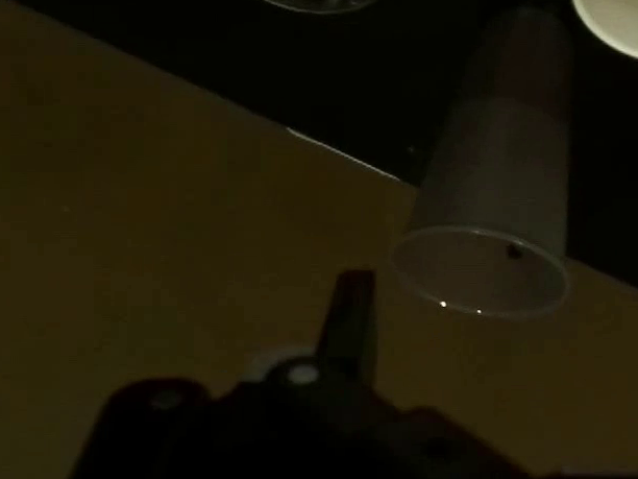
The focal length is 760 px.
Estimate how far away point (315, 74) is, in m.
0.564
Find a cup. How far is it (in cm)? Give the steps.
Pixel: (475, 257)
Edges: (479, 314), (482, 40)
Apparent span = √((482 − 479)² + (314 − 40)²) = 274 px
True span ≈ 16.5 cm
Depth = focal length × true span / apparent span = 760 × 16.5 / 274 = 45.8 cm
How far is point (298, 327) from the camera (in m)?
0.564
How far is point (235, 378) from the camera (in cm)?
52.4
